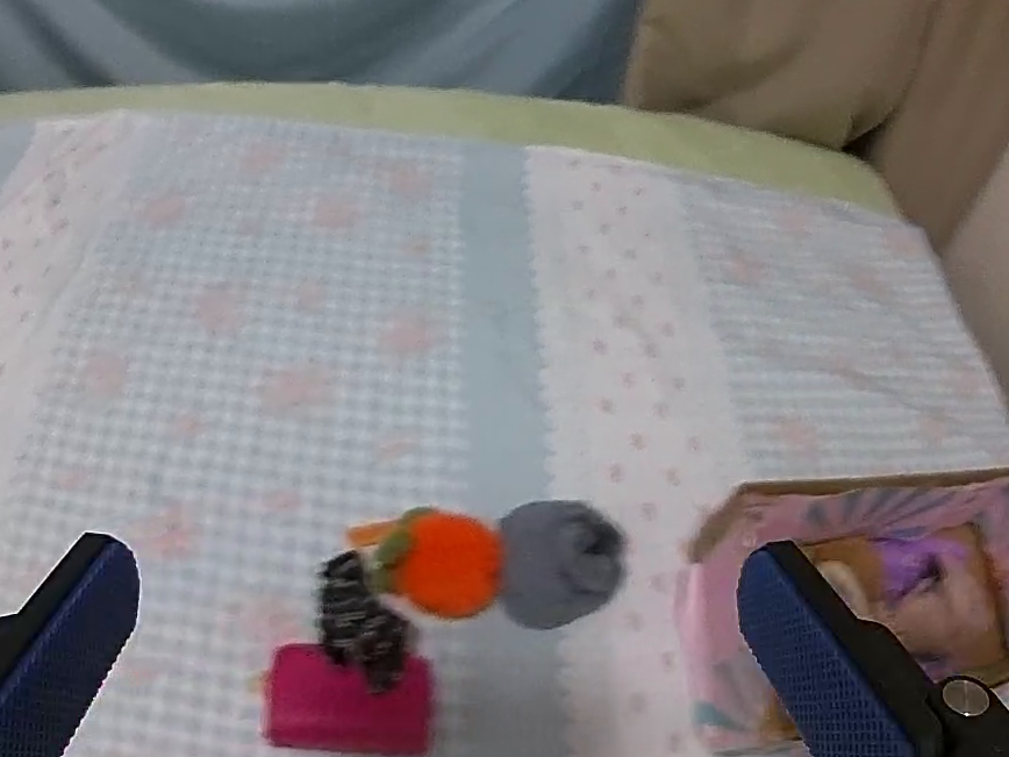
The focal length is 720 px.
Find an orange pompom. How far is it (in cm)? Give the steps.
Position in the image: (448, 563)
Edge pixels: (433, 614), (464, 516)
Size in the image = √((464 − 433)² + (614 − 516)²) = 103 px
Actual size ≈ 6.8 cm
Depth = focal length × actual size / size in the image = 720 × 6.8 / 103 = 47.5 cm
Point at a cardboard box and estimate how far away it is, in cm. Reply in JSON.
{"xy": [718, 673], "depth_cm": 41.6}
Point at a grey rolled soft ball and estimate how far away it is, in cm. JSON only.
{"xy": [562, 565], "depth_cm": 43.3}
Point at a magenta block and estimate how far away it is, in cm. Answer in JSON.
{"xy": [351, 698], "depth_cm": 39.0}
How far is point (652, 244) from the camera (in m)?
0.704
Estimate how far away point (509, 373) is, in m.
0.596
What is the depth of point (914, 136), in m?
0.819
